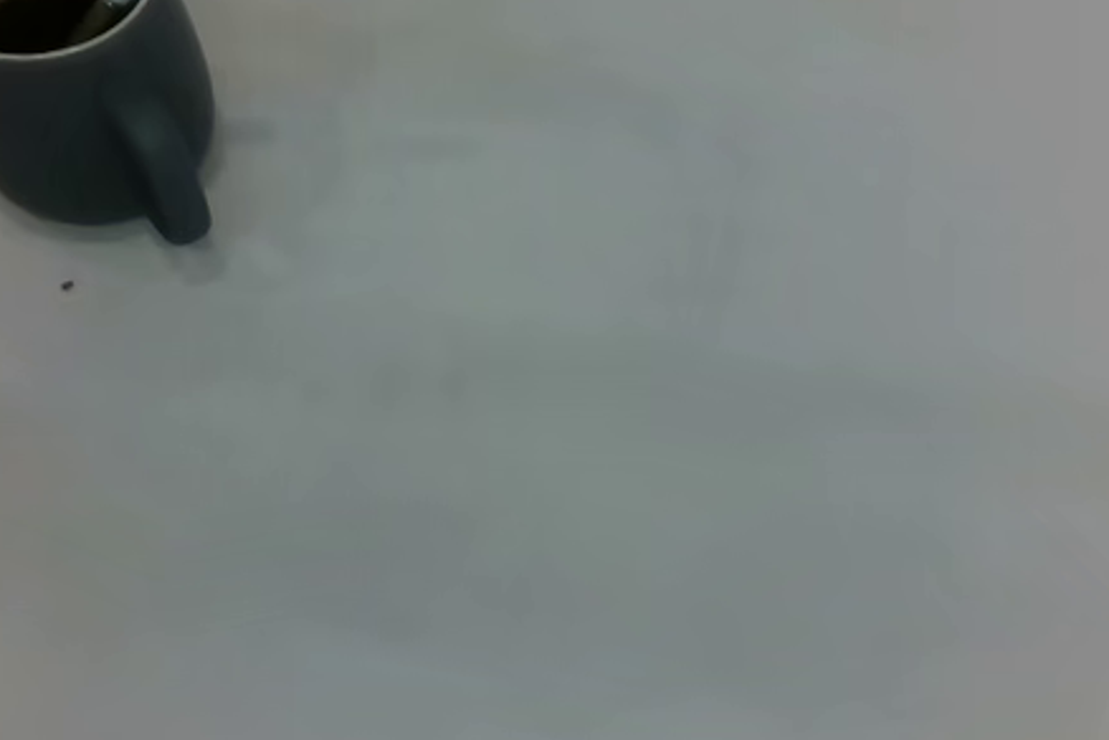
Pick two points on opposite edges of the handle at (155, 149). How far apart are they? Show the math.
Actual span: about 6.1 cm
Edges: (131, 87), (193, 242)
Span in the image = sqrt((193 - 131)^2 + (242 - 87)^2) = 167 px
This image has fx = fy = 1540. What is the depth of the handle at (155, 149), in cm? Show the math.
Depth = focal length * actual span / span in the image = 1540 * 6.1 / 167 = 56.3 cm
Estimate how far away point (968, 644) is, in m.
0.511
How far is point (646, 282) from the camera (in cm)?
58.3
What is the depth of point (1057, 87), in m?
0.636
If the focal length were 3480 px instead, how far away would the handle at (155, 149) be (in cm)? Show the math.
Depth = focal length * actual span / span in the image = 3480 * 6.1 / 167 = 127.1 cm
